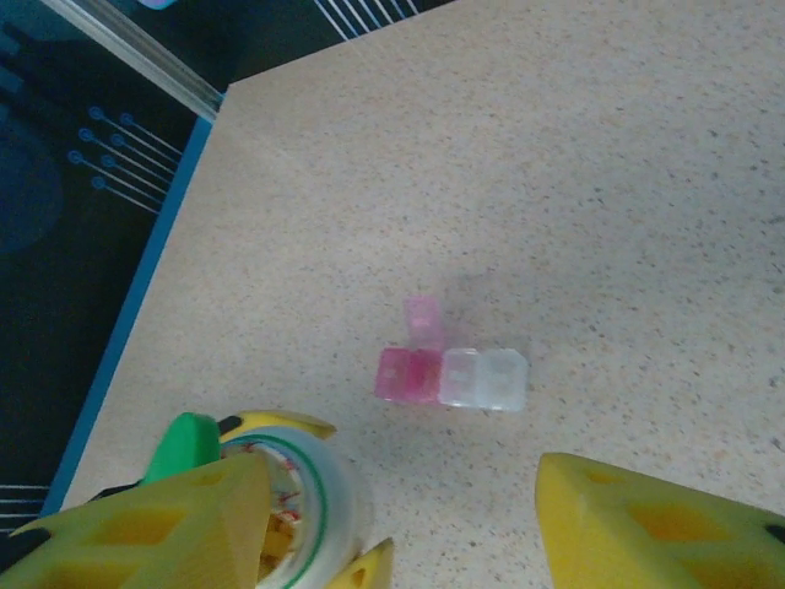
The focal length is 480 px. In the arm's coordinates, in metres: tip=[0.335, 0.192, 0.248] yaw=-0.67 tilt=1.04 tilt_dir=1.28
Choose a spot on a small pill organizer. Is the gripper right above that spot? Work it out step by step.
Small pill organizer: at (426, 373)
Where the gripper would land: (628, 518)
Gap right in the picture ≈ -0.114 m
Gap up in the picture ≈ 0.100 m
Picture right, in the arm's axes = (cos(yaw), sin(yaw)) = (cos(-0.67), sin(-0.67)) = (0.784, -0.621)
Picture up, in the arm's axes = (-sin(yaw), cos(yaw)) = (0.621, 0.784)
Move = gap right × picture right + gap up × picture up = -0.114 × (0.784, -0.621) + 0.100 × (0.621, 0.784) = (-0.027, 0.149) m
Goal = tip + move = (0.335, 0.192) + (-0.027, 0.149) = (0.308, 0.341) m
Length of the move = √((-0.027)² + 0.149²) = 0.151 m
Lined up (within 0.02 m)? 0.151 ≥ 0.02, so no
